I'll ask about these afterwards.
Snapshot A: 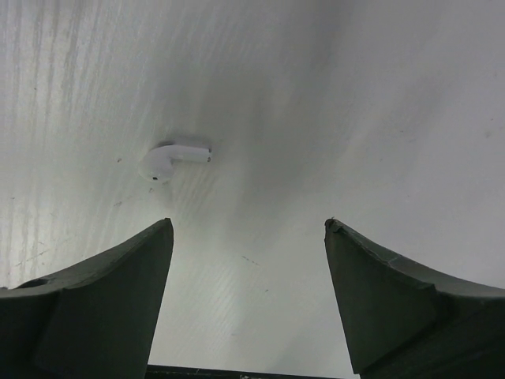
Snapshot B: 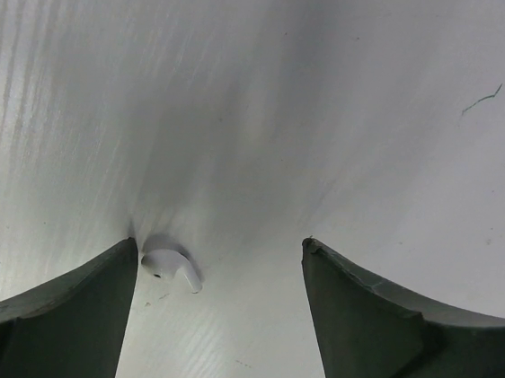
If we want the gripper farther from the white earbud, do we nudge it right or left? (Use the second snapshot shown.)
right
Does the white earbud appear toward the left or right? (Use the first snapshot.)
left
